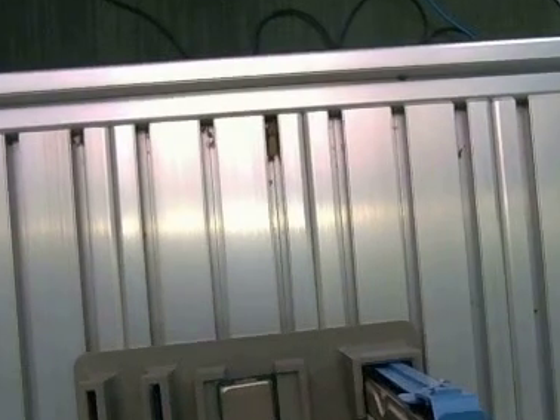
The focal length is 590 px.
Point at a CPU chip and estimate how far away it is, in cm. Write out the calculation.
Position in the image: (249, 408)
Edge pixels: (221, 411), (274, 406)
Span in pixels = sqrt((274 - 221)^2 + (411 - 406)^2) = 53 px
Physical span: about 3.1 cm
Depth = focal length * physical span / span in pixels = 590 * 3.1 / 53 = 34.5 cm
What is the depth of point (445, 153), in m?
0.369
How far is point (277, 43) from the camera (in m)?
1.206
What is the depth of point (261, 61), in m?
0.365
